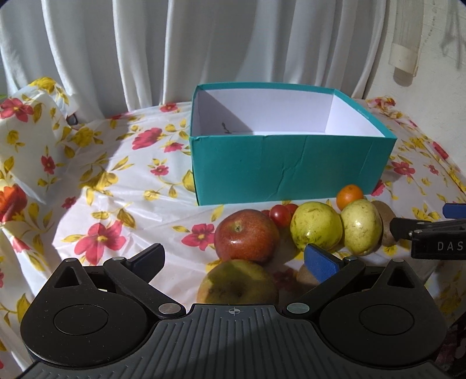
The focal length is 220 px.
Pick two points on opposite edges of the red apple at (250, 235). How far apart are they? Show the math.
Real span ≈ 6.6 cm
Edges: (214, 233), (280, 238)
Span in pixels = √((280 − 214)² + (238 − 233)²) = 66 px
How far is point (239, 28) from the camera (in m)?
0.44
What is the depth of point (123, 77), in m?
0.42
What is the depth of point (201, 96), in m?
0.37
